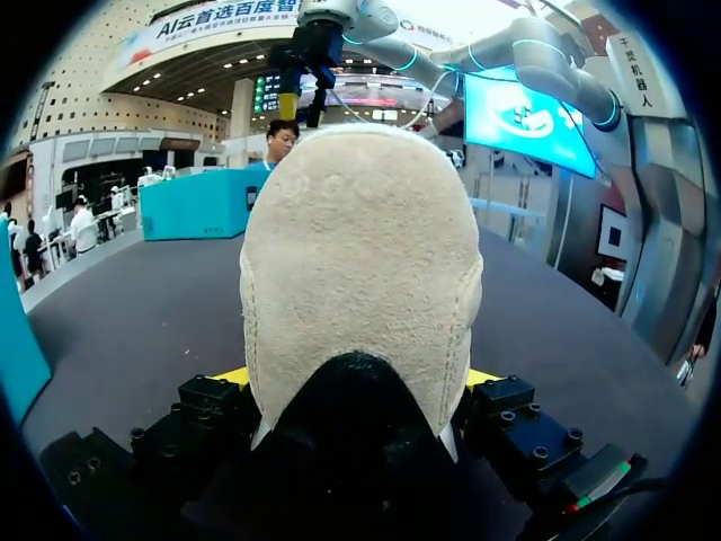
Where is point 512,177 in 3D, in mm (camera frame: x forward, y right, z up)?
(3118, 2558, 1641)

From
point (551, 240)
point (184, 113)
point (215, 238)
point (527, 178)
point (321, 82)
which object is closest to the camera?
point (321, 82)

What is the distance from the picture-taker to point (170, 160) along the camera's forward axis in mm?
4641

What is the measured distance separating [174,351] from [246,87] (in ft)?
25.858

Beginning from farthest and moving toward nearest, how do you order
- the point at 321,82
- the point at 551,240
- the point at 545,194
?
the point at 545,194, the point at 551,240, the point at 321,82

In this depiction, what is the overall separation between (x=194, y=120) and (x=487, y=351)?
8674 millimetres

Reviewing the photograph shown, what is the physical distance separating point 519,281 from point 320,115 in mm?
412

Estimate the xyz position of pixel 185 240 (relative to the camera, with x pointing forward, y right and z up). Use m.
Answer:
(0.414, -0.374, 0.077)

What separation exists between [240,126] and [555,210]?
7.418 metres

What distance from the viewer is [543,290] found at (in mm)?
261

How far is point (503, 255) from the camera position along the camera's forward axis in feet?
1.310

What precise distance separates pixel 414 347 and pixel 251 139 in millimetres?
7347

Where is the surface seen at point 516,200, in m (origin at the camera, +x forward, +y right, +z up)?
(3.068, 2.535, 1.219)

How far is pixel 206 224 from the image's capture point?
1.349 ft

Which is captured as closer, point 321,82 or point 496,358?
point 496,358

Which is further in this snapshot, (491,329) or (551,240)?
(551,240)

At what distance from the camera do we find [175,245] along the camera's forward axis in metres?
0.385

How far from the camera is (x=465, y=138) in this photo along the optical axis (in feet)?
3.942

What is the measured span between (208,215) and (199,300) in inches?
11.20

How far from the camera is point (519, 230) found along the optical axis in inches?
99.79

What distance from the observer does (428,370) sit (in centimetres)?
5.5

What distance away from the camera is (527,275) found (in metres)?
0.308

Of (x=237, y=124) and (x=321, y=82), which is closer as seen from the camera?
(x=321, y=82)
